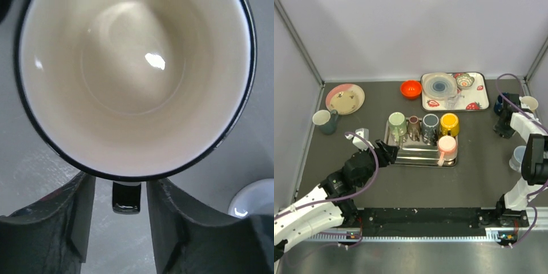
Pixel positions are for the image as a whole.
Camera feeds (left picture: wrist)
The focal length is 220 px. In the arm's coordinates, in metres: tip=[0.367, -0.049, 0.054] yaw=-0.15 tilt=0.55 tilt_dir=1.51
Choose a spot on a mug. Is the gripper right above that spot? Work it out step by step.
Mug: at (135, 85)
Going straight down, the gripper lands at: (121, 169)
Error right in the image ~ 0.008 m
Error up in the image ~ 0.052 m
Image right, in the arm's axes = (cos(yaw), sin(yaw)) = (cos(-0.15), sin(-0.15)) = (0.989, -0.149)
Image up, in the arm's axes = (-sin(yaw), cos(yaw)) = (0.149, 0.989)
Move = error right * image right + error up * image up = 0.008 * (0.989, -0.149) + 0.052 * (0.149, 0.989) = (0.016, 0.050) m
Target = tip + move = (0.367, -0.049) + (0.016, 0.050) = (0.383, 0.001) m
Length of the move = sqrt(0.016**2 + 0.050**2) = 0.052 m
Lined up (within 0.02 m)? 0.052 >= 0.02, so no
